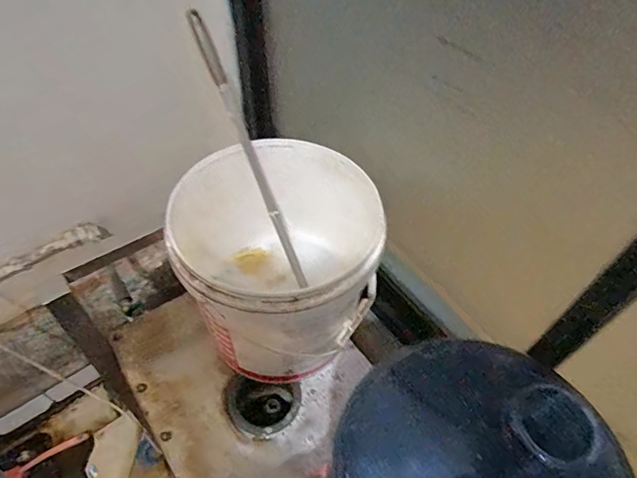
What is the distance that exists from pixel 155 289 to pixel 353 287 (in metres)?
0.930

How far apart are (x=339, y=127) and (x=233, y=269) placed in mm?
457

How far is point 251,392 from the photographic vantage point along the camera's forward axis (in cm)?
82.3

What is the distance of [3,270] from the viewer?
991 millimetres

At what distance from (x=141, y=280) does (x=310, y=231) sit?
2.295ft

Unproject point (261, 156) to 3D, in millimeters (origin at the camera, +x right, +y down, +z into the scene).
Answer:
(-96, -139, 750)

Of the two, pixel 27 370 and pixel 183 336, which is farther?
pixel 27 370

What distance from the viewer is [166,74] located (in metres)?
0.914

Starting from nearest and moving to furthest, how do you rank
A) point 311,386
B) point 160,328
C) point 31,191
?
1. point 311,386
2. point 160,328
3. point 31,191

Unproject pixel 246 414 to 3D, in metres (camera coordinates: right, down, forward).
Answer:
(-0.132, 0.324, 0.815)

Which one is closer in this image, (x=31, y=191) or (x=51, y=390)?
(x=31, y=191)

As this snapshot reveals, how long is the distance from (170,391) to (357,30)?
793 mm

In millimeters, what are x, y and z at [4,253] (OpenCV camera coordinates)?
(-690, 31, 973)

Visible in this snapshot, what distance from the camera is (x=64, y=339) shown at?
1.228 metres

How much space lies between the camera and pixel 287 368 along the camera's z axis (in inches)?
28.51

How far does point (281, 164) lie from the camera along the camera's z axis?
760mm

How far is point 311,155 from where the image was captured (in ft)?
2.436

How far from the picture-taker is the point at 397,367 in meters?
0.527

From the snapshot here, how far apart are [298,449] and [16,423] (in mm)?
1093

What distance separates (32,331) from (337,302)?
954mm

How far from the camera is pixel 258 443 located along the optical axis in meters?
0.718

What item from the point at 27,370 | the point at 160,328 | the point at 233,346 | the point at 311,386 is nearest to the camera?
the point at 233,346

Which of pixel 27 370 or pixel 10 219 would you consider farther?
pixel 27 370
